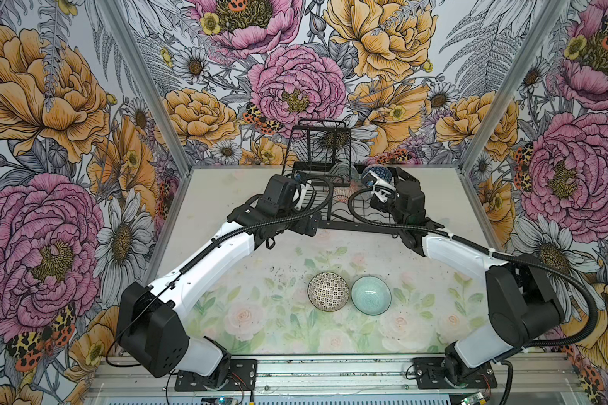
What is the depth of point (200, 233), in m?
1.039
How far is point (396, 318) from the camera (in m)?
0.850
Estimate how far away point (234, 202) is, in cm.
112.4
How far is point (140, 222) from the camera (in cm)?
96.4
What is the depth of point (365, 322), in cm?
84.5
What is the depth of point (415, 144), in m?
1.197
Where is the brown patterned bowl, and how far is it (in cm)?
(327, 291), 89.0 cm
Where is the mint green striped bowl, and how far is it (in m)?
(370, 295), 0.879 m
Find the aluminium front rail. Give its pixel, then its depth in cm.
(275, 374), 76.9 cm
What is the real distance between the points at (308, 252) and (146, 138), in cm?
67.2
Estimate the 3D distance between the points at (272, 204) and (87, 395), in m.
0.688
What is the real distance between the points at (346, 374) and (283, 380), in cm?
16.2
